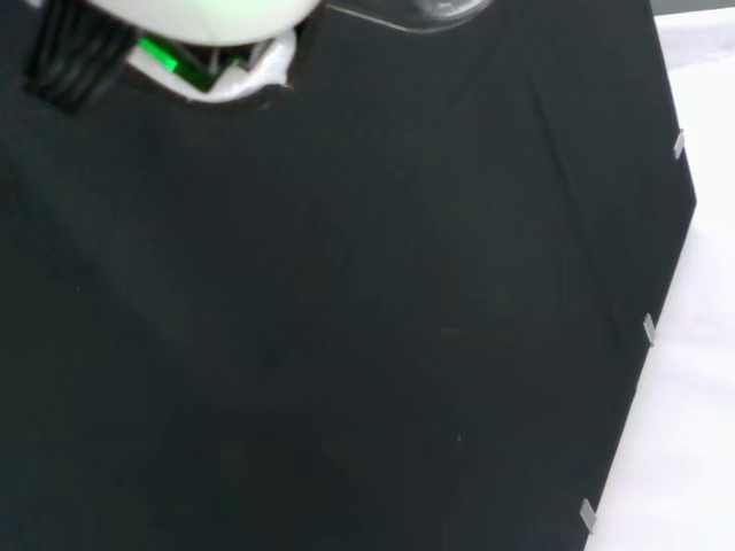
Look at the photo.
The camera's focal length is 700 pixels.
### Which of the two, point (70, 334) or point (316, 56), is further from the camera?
point (316, 56)

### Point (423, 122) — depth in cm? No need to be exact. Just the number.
51

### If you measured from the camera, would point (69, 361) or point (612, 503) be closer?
point (69, 361)

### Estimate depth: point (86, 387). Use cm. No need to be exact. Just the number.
31

